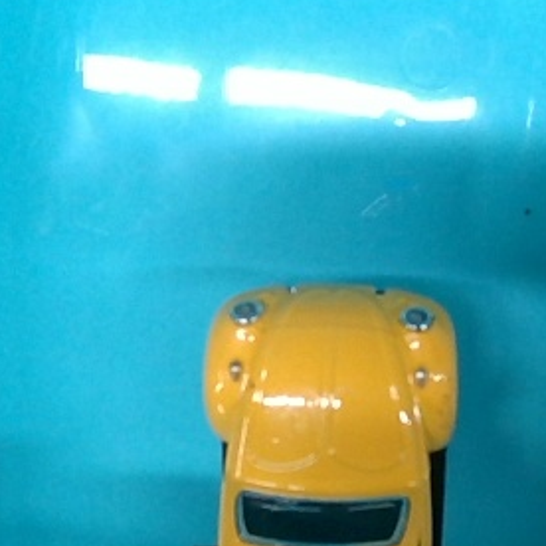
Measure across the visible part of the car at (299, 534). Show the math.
Actual size ≈ 3.8 cm
Edges: (220, 534), (434, 534)
Apparent size = 434 - 220 = 214 px
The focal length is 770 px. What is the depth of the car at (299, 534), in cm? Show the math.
Distance from the camera = focal length × actual size / apparent size = 770 × 3.8 / 214 = 13.7 cm
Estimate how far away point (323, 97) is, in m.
0.189
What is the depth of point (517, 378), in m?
0.203
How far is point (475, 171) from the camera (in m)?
0.191
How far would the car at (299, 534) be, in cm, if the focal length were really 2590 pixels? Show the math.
Distance from the camera = focal length × actual size / apparent size = 2590 × 3.8 / 214 = 46.0 cm
